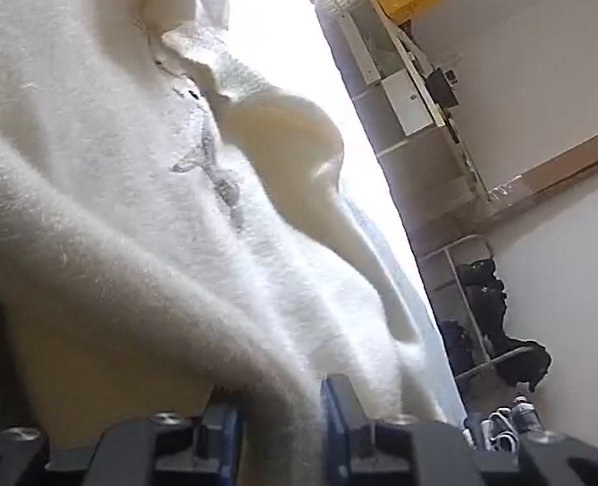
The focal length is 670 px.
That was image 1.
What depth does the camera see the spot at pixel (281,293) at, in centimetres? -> roughly 43 cm
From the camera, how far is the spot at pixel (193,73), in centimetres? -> roughly 49 cm
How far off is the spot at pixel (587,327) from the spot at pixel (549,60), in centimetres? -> roughly 116 cm
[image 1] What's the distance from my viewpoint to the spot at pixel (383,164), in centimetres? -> roughly 212 cm
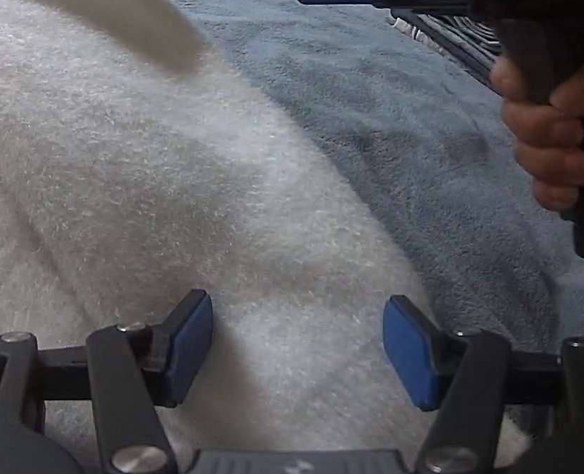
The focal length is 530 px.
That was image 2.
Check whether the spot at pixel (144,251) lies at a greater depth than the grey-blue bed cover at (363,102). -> no
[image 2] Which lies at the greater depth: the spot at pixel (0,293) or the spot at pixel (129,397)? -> the spot at pixel (0,293)
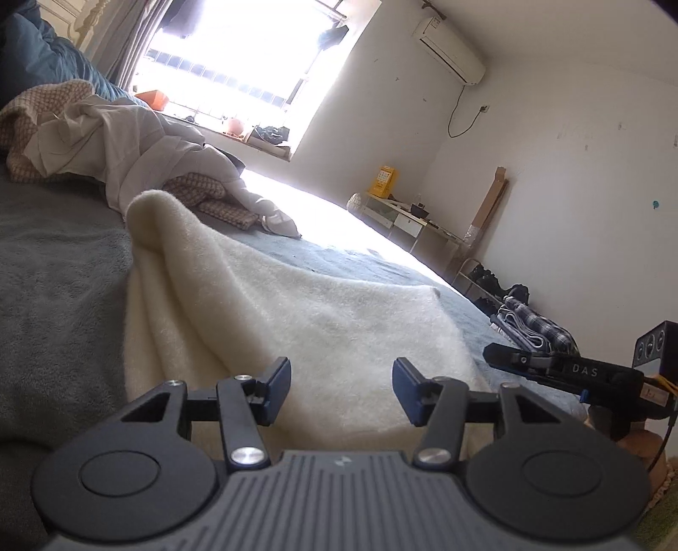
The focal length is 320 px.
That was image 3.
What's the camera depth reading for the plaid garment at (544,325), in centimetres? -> roughly 76 cm
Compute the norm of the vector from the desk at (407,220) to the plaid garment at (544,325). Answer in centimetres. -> roughly 158 cm
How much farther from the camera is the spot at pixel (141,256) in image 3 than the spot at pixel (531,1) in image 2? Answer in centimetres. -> 12 cm
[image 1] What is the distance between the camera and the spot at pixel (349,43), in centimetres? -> roughly 238 cm
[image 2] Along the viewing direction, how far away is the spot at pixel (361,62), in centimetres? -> roughly 39 cm
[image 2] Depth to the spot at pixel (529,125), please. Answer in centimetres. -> roughly 19 cm
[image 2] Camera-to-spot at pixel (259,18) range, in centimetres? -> roughly 38 cm
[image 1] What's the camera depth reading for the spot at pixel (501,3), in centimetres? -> roughly 269 cm
